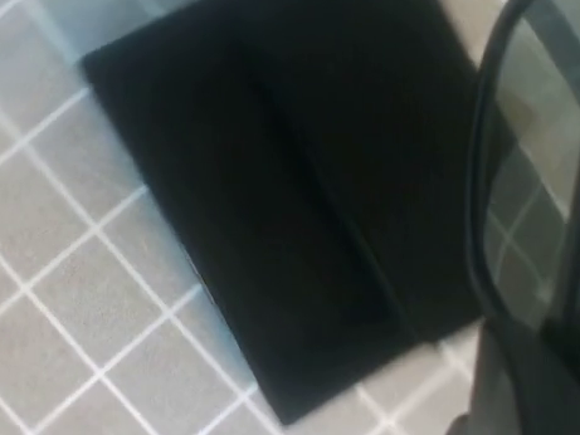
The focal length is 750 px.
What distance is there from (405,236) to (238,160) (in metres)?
0.070

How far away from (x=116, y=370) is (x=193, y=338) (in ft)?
0.116

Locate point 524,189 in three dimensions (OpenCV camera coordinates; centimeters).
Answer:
(9.8, -1.2, 32.5)

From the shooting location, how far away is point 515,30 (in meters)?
0.329

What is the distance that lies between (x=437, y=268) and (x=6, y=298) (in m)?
0.180

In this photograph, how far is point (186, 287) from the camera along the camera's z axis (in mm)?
323

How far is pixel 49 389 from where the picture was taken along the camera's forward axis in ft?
1.046

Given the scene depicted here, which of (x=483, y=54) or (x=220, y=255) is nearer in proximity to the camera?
(x=220, y=255)

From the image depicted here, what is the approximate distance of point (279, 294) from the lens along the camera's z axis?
0.290 metres

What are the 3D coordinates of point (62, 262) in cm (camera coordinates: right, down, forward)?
(-9.8, 1.9, 32.1)

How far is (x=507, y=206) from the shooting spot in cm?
32.4

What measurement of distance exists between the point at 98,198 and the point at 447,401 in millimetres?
173

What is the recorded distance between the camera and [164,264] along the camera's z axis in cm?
32.3

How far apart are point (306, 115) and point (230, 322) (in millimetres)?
85

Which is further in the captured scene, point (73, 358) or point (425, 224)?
point (73, 358)

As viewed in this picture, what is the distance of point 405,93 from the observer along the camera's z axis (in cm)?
29.1

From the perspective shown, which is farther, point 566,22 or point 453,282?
point 566,22

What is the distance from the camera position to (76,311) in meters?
0.321

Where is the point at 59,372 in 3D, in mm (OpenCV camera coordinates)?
(-99, 67, 319)

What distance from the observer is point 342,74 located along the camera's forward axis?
29.0cm

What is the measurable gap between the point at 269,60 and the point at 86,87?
8.7 cm
